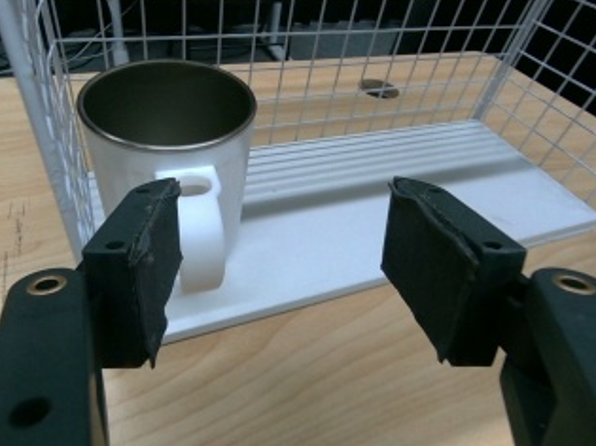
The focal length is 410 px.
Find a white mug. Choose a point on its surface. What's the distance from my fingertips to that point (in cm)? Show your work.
Where the fingertips would meet: at (273, 201), depth: about 10.8 cm
White mug: at (165, 110), depth: about 23.8 cm
Ahead = object depth - fingertip depth = 23.8 - 10.8 = 13.0 cm
Right of the fingertips: about -5.7 cm
Down from the fingertips: about -5.9 cm
Total distance = sqrt(ahead^2 + right^2 + down^2) = sqrt(13.0^2 + (-5.7)^2 + (-5.9)^2) = 15.4 cm
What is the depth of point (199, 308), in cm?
24.1
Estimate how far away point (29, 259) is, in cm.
26.5
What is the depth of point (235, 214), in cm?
23.4
